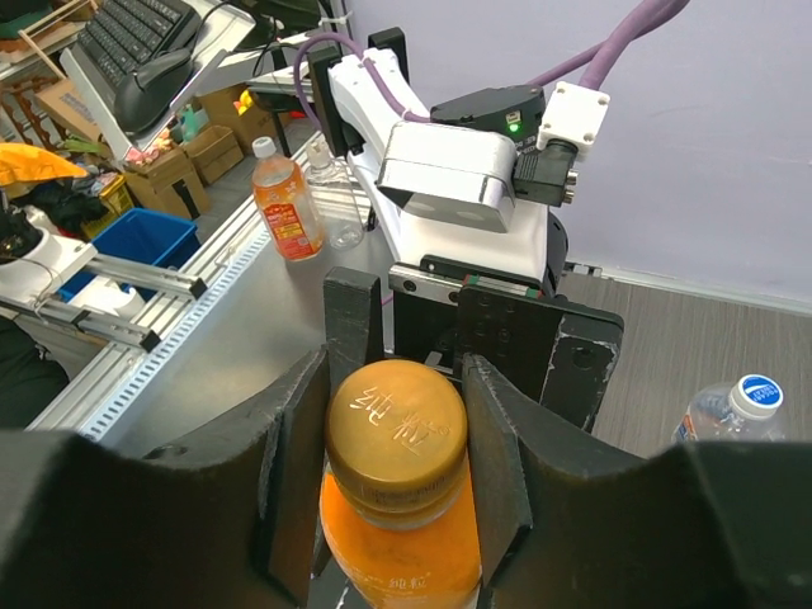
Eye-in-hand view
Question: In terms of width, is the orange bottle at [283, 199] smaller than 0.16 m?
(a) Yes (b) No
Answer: (a)

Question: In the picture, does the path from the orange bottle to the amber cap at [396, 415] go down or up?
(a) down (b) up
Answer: (a)

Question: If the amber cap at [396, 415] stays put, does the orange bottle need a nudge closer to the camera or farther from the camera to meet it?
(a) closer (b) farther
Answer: (a)

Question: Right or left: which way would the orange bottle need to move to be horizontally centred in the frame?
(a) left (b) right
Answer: (b)

